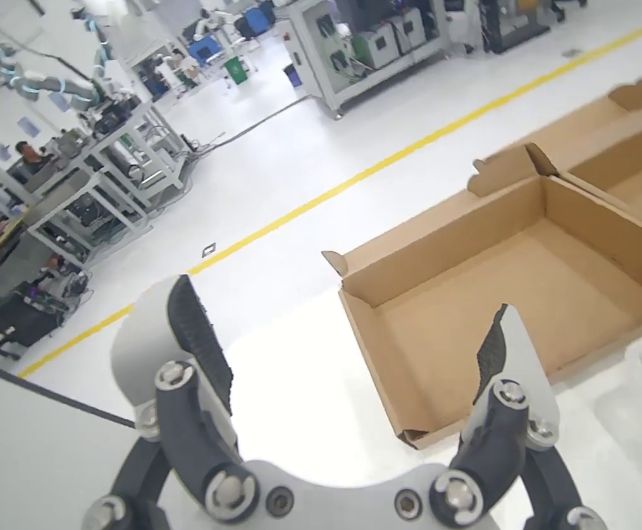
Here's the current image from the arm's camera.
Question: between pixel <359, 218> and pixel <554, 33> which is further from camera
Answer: pixel <554, 33>

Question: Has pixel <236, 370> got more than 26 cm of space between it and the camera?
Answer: yes

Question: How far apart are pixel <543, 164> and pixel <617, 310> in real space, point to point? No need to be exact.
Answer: 22 cm

